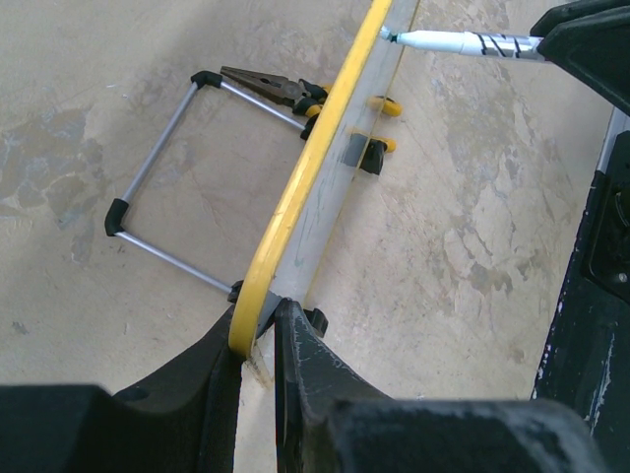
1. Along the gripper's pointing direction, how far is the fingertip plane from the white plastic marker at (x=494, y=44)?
10.3 centimetres
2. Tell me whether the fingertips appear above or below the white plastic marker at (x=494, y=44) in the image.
below
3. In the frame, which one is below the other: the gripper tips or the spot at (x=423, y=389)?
the spot at (x=423, y=389)
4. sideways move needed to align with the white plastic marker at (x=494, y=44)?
right: 9.8 centimetres
